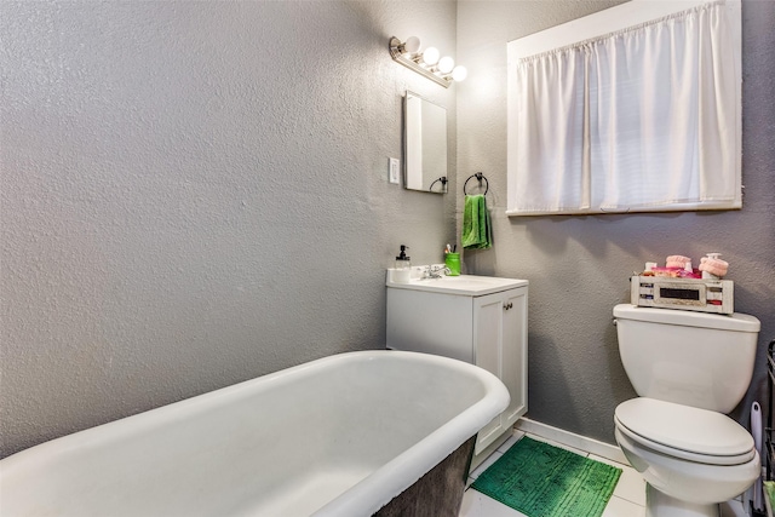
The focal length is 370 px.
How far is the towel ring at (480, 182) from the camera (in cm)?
231.2
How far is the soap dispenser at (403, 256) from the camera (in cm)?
202.1
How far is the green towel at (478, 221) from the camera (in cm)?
223.0
